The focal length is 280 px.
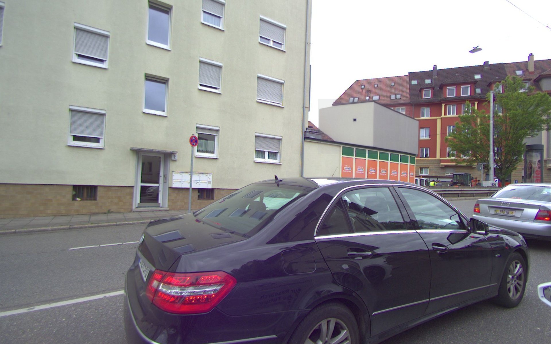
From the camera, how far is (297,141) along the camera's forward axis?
15.6 metres

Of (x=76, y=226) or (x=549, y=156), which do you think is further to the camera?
(x=549, y=156)

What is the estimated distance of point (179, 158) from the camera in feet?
39.9

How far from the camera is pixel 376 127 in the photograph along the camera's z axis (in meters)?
50.2

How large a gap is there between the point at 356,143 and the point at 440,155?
114 feet

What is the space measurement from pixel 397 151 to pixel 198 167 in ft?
48.1

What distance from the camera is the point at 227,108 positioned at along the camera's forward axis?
1335cm

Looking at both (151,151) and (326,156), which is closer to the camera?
(151,151)

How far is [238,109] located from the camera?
13627mm

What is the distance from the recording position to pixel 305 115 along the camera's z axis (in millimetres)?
15853

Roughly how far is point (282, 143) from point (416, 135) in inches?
1598

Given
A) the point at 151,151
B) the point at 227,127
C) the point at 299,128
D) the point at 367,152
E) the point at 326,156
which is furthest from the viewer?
the point at 367,152

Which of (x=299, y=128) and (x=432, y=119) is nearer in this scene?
(x=299, y=128)

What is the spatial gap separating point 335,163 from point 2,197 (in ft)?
48.6

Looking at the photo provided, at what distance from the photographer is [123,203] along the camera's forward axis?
11024 mm

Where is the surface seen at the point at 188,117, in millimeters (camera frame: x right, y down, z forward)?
(-3880, -2365, 12347)

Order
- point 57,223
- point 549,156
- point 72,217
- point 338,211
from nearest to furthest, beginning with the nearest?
point 338,211 < point 57,223 < point 72,217 < point 549,156

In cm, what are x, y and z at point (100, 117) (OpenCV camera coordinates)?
(-668, -207, 1067)

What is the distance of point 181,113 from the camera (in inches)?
478

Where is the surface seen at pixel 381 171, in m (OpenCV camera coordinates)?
(7.23, -0.18, 19.59)

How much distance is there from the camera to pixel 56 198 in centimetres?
988

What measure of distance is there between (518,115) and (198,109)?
1029 inches

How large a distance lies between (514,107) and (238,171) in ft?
80.7
